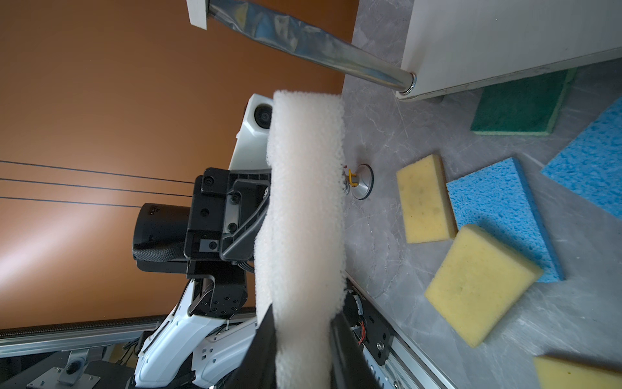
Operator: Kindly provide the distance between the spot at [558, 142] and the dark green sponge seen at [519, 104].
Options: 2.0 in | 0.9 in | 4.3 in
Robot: 2.0 in
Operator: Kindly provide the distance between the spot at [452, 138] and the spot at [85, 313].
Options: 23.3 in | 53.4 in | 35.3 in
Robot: 35.3 in
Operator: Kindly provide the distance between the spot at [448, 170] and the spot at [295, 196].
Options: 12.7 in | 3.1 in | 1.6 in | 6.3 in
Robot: 12.7 in
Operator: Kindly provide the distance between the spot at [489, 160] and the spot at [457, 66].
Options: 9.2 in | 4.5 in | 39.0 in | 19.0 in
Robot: 4.5 in
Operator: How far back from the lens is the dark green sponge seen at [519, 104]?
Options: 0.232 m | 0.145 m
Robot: 0.232 m
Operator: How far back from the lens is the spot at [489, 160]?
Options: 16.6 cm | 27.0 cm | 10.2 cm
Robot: 27.0 cm
